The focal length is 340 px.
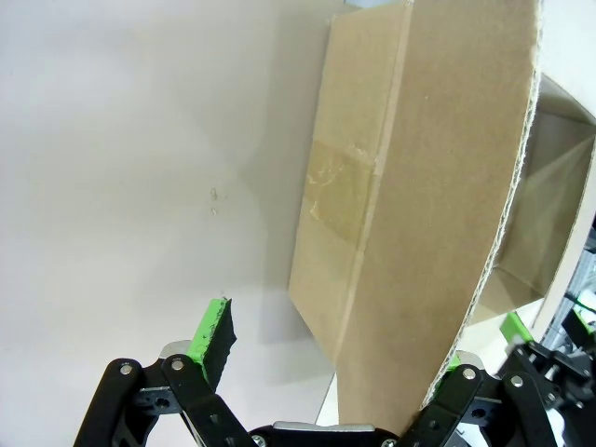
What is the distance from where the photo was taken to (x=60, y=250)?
22.6 centimetres

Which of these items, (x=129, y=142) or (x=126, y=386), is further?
(x=129, y=142)

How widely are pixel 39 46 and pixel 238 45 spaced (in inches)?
6.04

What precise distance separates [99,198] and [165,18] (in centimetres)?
14.3

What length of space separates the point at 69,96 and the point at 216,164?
0.418ft

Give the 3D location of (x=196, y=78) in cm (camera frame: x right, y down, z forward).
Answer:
(-7.4, -10.9, 22.3)

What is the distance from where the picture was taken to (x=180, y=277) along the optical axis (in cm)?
27.7

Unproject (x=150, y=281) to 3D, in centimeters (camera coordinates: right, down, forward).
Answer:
(-12.6, 4.5, 26.8)

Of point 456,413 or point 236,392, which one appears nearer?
point 456,413

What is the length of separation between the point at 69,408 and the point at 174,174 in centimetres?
29.2

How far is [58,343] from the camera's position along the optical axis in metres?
0.248

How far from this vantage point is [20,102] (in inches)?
6.78

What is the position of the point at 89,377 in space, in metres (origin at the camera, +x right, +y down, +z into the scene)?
(-0.212, 0.152, 0.274)

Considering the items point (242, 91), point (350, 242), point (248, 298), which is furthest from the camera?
point (248, 298)

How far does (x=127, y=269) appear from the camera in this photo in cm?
25.5

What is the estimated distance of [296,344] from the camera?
0.358 metres

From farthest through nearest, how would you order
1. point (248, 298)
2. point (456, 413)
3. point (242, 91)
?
1. point (248, 298)
2. point (242, 91)
3. point (456, 413)

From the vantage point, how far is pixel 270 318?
0.331 m

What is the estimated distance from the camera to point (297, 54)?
24.2 centimetres

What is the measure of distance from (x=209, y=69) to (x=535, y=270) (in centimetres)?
45.9

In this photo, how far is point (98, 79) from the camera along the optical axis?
19.4cm

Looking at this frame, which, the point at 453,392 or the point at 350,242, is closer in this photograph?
the point at 453,392

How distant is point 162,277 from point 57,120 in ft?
0.508
